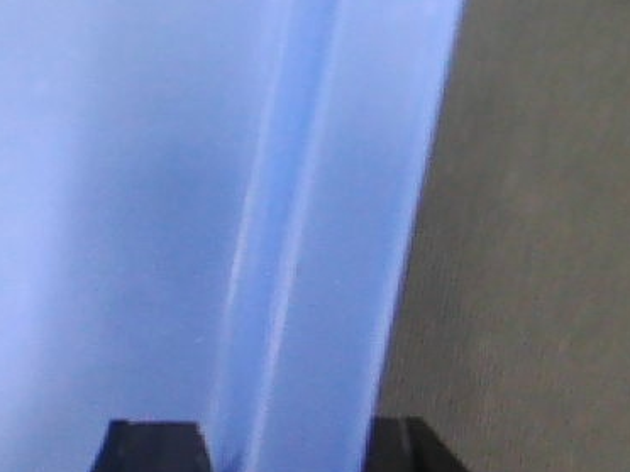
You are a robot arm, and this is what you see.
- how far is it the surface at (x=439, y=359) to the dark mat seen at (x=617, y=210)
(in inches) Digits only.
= 3.3
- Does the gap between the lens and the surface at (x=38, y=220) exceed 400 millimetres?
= no
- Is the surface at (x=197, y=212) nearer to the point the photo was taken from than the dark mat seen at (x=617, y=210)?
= yes
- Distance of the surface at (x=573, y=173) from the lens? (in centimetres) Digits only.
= 30.8
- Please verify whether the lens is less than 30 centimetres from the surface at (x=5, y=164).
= yes
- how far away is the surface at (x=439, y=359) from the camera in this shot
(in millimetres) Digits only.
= 293
